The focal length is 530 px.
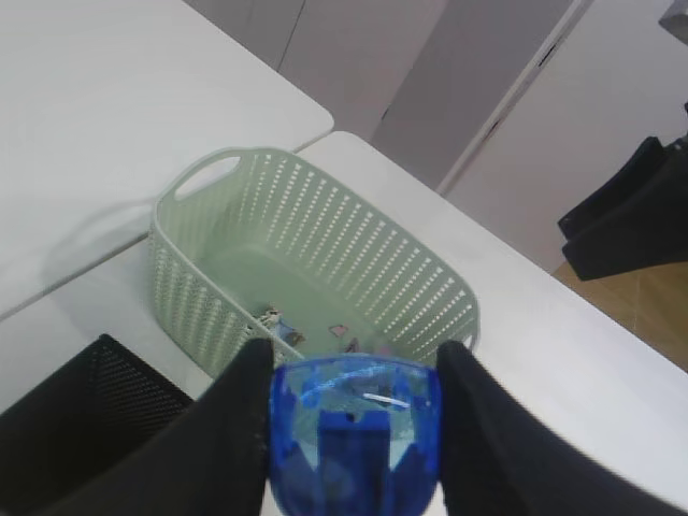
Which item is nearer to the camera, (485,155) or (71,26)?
(71,26)

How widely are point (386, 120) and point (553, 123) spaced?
0.581 m

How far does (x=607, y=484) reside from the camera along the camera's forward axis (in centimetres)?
6.7

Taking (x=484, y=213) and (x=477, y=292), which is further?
(x=484, y=213)

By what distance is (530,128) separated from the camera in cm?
131.4

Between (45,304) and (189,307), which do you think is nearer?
(189,307)

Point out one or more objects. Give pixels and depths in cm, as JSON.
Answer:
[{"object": "basket", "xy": [313, 258], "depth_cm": 44.7}]

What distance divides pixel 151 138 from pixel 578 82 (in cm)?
105.6

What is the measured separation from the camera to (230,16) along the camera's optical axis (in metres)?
1.407

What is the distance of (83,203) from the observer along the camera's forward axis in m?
0.415

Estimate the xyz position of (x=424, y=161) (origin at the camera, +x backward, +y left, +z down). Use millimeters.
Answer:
(-1552, -232, -232)

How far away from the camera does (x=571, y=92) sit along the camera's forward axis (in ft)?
4.074

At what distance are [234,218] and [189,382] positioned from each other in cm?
13.7

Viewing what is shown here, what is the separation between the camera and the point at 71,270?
1.215 ft

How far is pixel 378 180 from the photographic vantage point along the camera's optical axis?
0.610 metres

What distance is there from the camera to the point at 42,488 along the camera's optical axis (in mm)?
254

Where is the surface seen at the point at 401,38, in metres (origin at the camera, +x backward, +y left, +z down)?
(-1.573, -0.167, -0.599)

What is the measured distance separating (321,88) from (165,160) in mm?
1350
